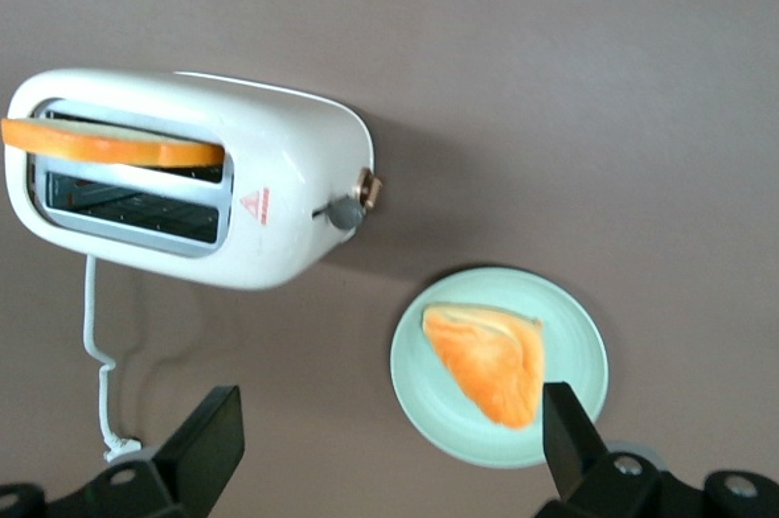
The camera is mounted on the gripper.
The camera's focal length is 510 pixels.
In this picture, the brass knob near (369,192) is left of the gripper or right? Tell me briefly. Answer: To center on the brass knob near (369,192), the arm must translate left.
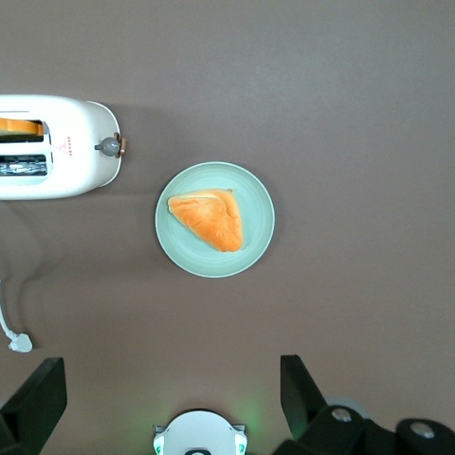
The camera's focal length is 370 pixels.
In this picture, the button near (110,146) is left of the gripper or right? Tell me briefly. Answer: To center on the button near (110,146), the arm must translate left.
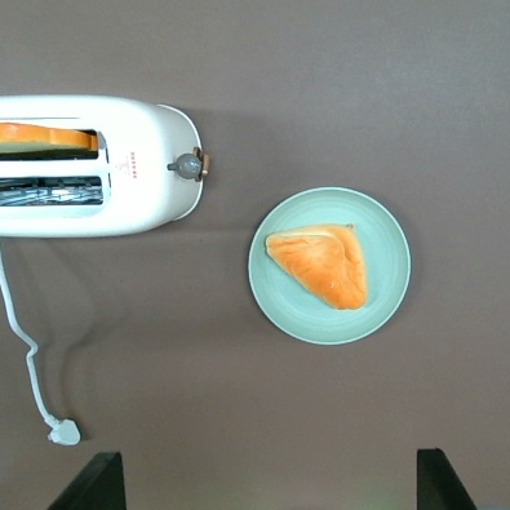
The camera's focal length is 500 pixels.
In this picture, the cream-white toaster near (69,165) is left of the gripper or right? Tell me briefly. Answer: To center on the cream-white toaster near (69,165), the arm must translate left.
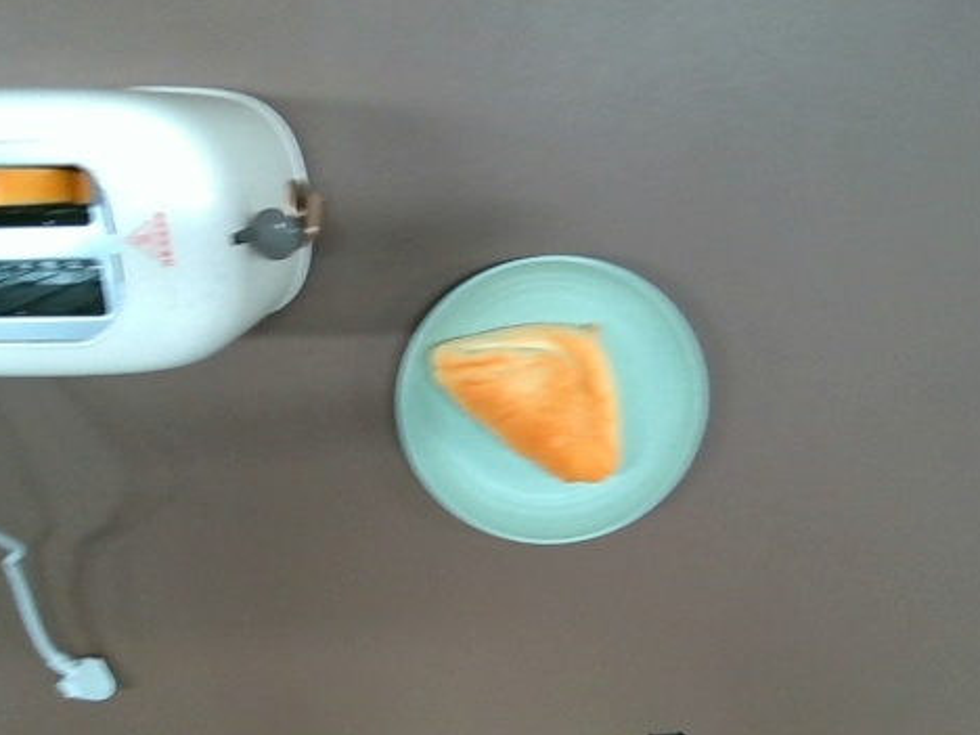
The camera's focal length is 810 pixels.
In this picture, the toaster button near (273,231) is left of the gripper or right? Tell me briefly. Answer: To center on the toaster button near (273,231), the arm must translate left.
